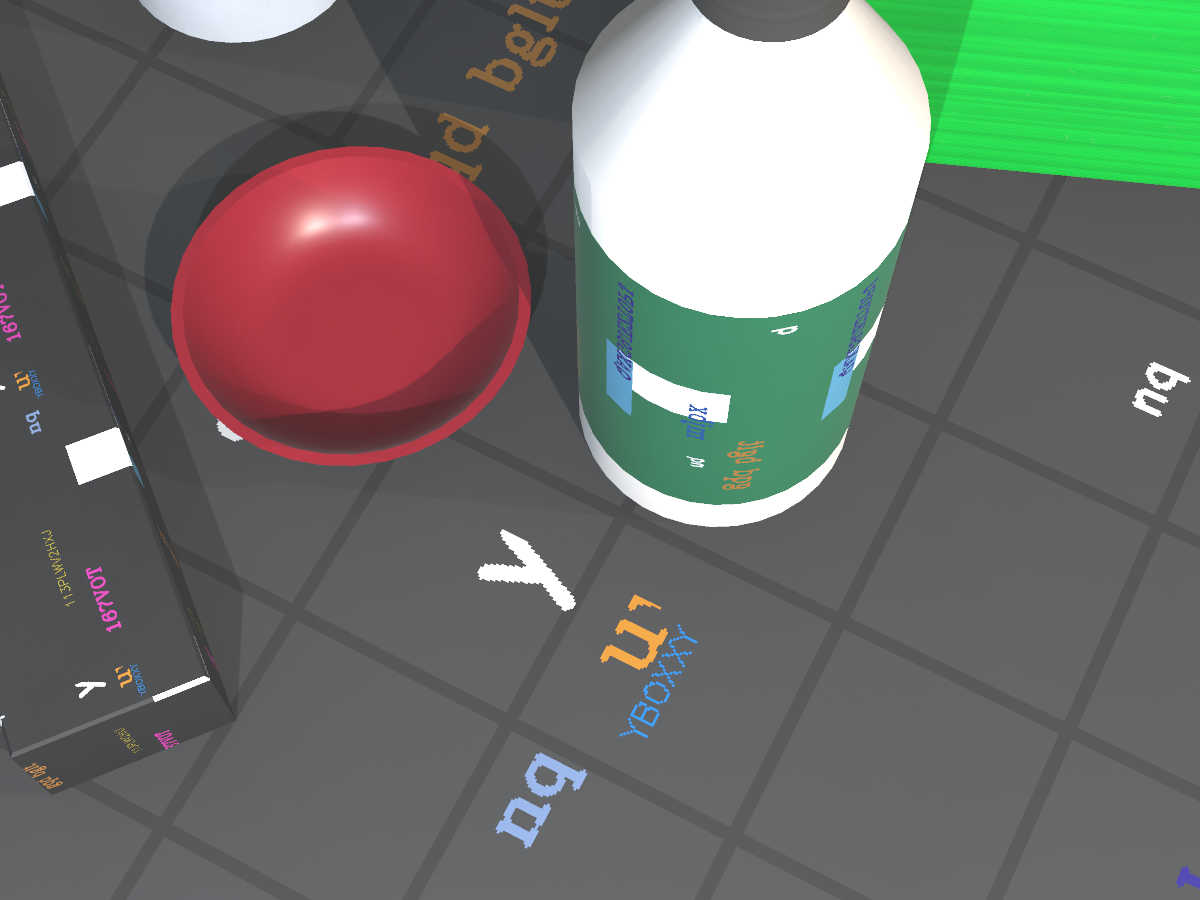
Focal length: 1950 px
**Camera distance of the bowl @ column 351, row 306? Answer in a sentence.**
The camera depth at the bowl @ column 351, row 306 is 50.5 centimetres.

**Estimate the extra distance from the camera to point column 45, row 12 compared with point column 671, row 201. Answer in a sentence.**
The distance from the camera to point column 45, row 12 exceeds that to point column 671, row 201 by 18.7 centimetres.

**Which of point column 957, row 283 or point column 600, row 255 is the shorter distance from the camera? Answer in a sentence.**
Checking point column 957, row 283 against point column 600, row 255, the one with less depth is point column 600, row 255.

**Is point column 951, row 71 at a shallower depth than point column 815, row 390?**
No

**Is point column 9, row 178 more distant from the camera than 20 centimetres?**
Yes

